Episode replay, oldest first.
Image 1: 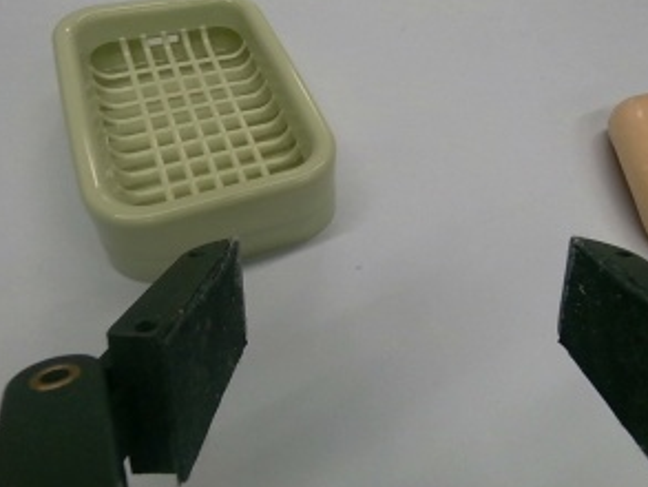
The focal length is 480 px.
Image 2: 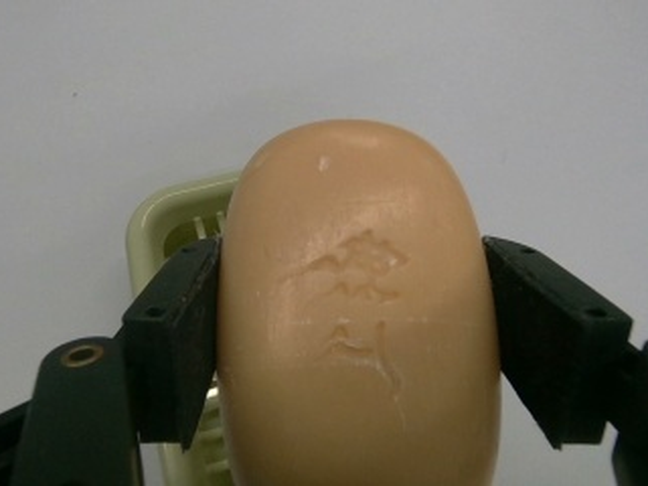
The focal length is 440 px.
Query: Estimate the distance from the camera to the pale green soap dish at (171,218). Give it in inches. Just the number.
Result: 6.3
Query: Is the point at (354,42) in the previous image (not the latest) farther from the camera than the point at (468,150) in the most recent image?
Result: yes
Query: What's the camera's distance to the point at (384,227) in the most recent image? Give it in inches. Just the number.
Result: 3.2
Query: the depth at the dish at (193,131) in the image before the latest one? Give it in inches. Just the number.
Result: 7.8
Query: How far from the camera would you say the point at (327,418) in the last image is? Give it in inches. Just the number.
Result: 2.8
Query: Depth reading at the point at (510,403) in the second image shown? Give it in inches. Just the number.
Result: 6.7
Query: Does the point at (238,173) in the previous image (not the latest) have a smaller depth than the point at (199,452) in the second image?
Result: no
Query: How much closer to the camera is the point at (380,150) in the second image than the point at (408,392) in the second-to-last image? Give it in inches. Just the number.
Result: 2.6
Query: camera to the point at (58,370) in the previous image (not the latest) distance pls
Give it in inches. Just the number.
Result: 2.7
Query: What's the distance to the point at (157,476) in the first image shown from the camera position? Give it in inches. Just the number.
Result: 5.5
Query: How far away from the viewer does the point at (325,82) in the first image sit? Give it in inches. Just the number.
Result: 9.5
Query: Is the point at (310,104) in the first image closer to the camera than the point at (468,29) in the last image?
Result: yes
